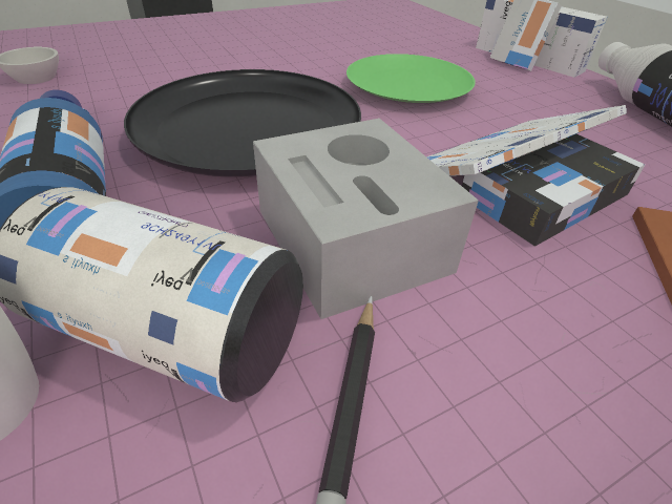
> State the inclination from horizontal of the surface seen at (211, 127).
0°.
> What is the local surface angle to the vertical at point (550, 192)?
90°.
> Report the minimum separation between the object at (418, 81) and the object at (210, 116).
1.1 inches.
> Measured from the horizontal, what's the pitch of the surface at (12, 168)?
19°.
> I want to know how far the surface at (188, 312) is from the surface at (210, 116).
11.3 inches.
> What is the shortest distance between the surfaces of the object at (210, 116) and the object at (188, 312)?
3.1 inches.
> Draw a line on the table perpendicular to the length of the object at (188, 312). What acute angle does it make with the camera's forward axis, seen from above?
22°.
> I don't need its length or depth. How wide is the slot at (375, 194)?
0.4 inches.
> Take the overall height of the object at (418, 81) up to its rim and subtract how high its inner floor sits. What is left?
0.4 inches.
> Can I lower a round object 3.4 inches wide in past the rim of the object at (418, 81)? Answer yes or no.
Yes.
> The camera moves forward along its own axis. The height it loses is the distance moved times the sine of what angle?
42°.
